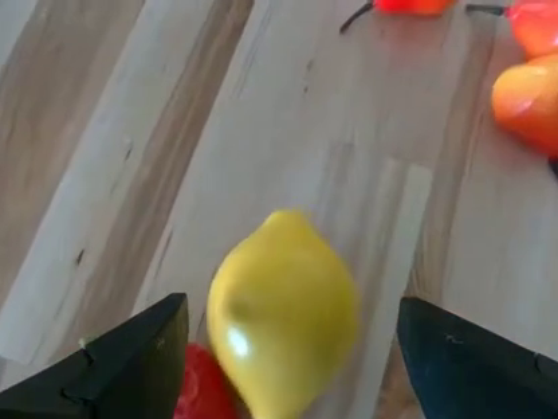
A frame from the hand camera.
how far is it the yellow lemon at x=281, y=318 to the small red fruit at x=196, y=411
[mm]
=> 37
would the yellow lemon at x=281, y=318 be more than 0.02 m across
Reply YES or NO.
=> YES
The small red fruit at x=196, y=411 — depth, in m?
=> 0.120
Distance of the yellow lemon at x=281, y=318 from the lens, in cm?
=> 11.0
